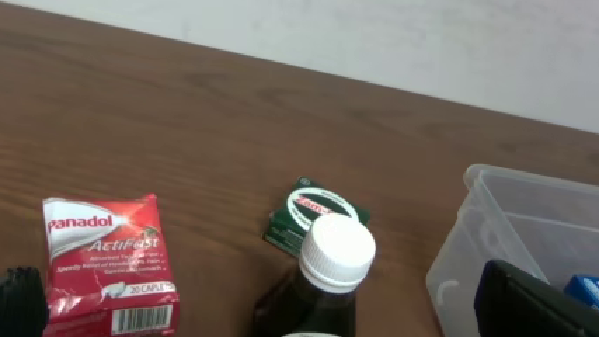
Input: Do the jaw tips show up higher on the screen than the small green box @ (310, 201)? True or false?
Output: False.
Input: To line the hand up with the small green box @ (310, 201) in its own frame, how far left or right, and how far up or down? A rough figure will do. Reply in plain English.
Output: To line the gripper up with the small green box @ (310, 201) in its own frame, it should move 0.05 m right and 0.13 m down.
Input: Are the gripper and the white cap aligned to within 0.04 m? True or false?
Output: False
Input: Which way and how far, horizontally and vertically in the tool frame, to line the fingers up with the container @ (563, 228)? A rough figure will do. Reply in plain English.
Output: The alignment correction needed for the container @ (563, 228) in the end effector's frame is 0.22 m right and 0.13 m down.
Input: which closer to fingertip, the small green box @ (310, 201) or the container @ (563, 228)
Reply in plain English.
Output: Measured against the small green box and the container @ (563, 228), the gripper tips sit closer to the small green box.
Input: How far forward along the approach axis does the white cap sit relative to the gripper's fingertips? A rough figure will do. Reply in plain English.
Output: The fingertips would draw even with the white cap after a forward move of 0.08 m.
